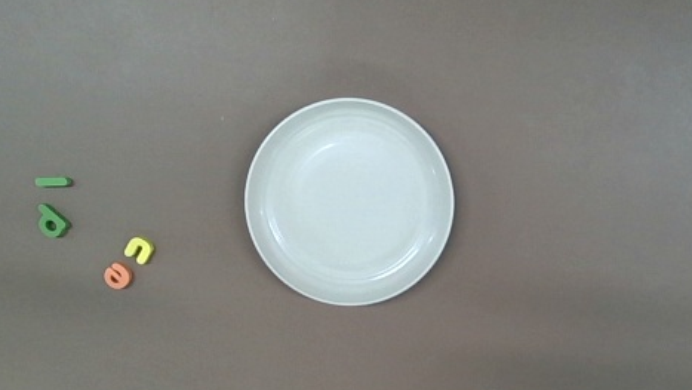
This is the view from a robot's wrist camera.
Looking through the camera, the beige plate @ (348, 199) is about 0.566 m away.
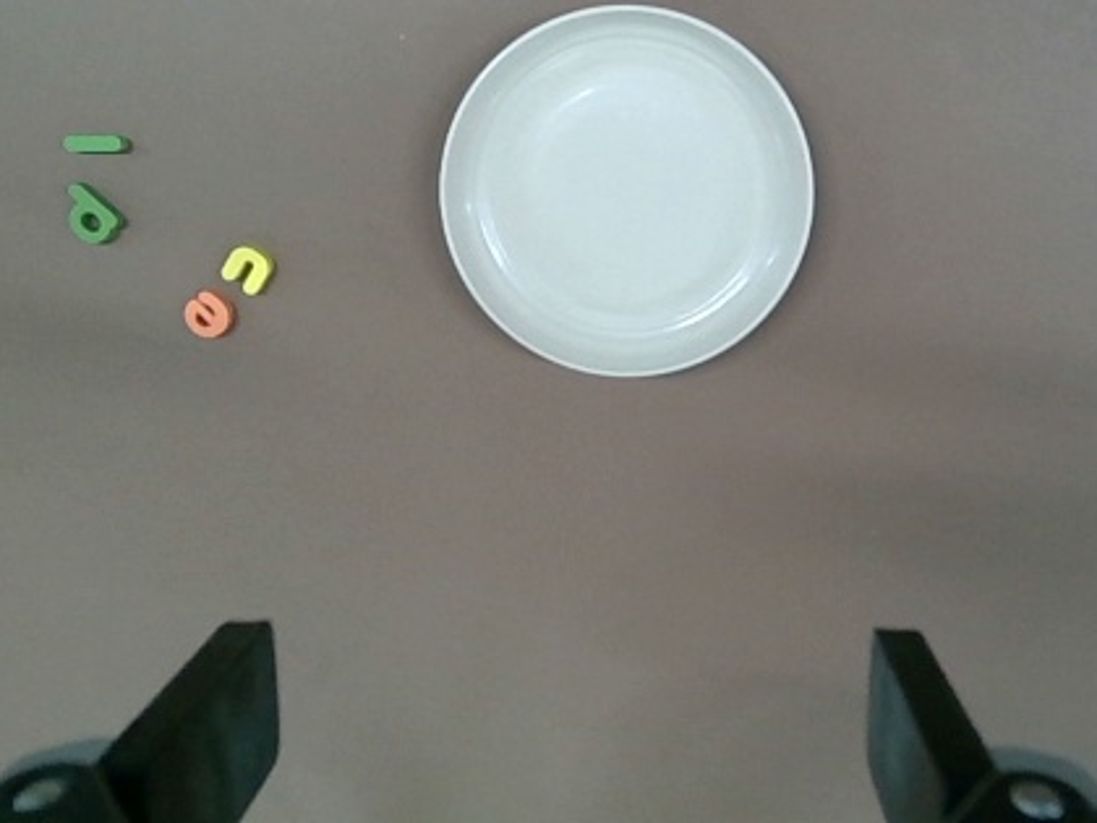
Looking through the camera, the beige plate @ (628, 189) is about 0.558 m away.
